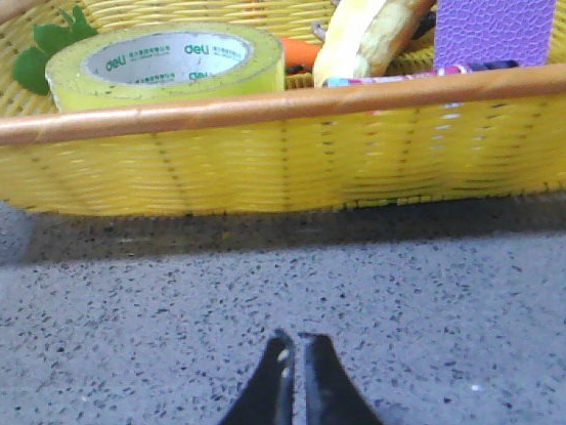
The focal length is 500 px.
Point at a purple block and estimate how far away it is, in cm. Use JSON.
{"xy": [494, 31], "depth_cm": 27.6}
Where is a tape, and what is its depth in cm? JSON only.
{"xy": [168, 64], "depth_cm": 28.4}
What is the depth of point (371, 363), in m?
0.167
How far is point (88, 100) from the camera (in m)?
0.207
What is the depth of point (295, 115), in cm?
16.5
